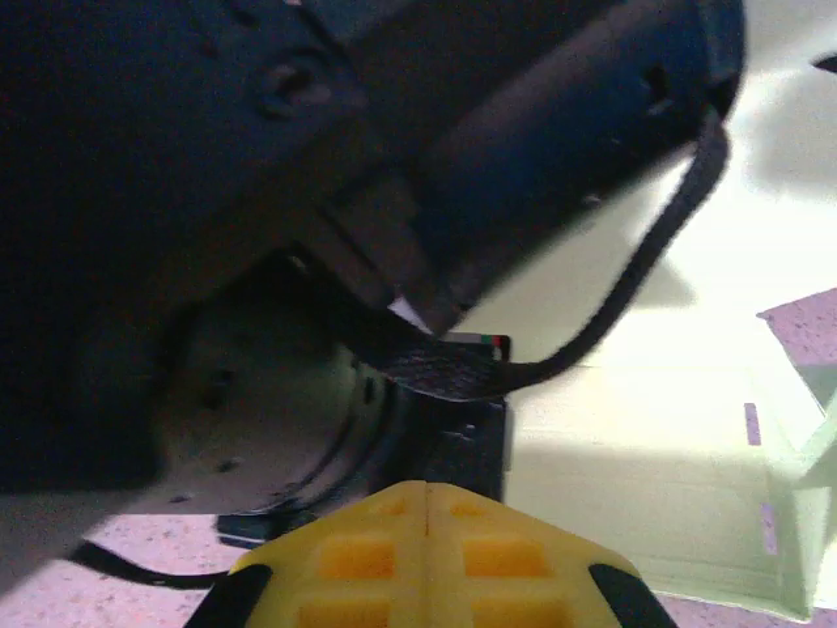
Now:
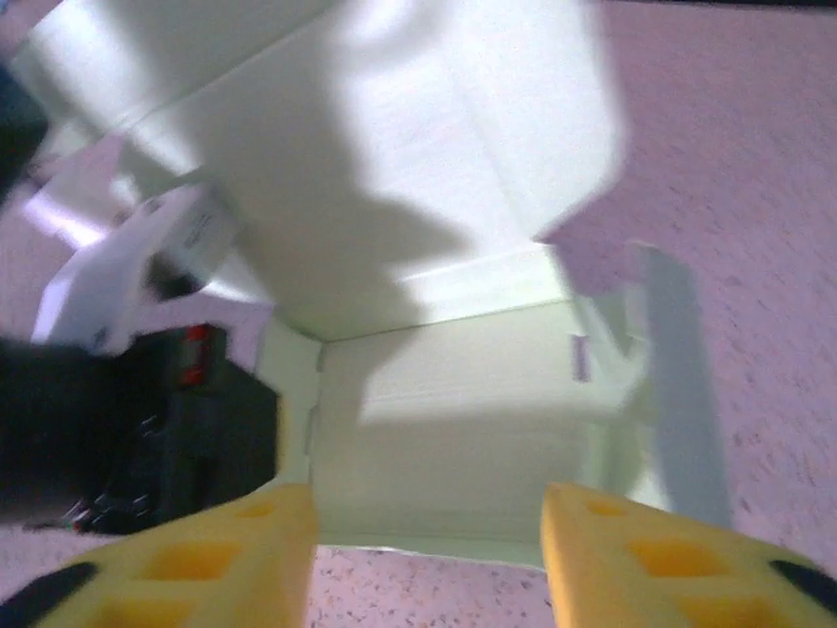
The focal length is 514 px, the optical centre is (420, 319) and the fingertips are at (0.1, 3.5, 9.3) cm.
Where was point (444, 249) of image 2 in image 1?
[668, 302]
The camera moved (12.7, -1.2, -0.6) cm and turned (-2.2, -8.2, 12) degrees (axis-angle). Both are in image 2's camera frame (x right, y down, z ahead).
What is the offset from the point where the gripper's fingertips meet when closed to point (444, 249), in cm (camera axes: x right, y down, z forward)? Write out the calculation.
Same point in image 1: (668, 302)
Lens distortion: small
With the camera's turn undone = (668, 302) rotated by (2.2, 8.2, -12) degrees = (755, 216)
Disparity in x = 755 − 444 = 311 px
Pixels from centre = 755 − 420 = 335 px
Depth = (focal length × move right − pixels from centre × move ahead) ÷ disparity = (514 × 12.7 − 335 × (-0.6)) ÷ 311 = (6527.8 − (-201)) ÷ 311 = 6728.8 ÷ 311 = 21.6 cm
Right of the camera = (x − centre x) × depth ÷ focal length = (444 − 420) × 21.6 ÷ 514 = 1.0 cm
Down from the camera = (y − centre y) × depth ÷ focal length = (249 − 319) × 21.6 ÷ 514 = -2.9 cm
From the fingertips = (right, down, depth) − fingertips = (1.0, -2.9, 21.6) − (0.1, 3.5, 9.3) = (0.9, -6.4, 12.3) cm
Would closing now pinch that exact spot? no
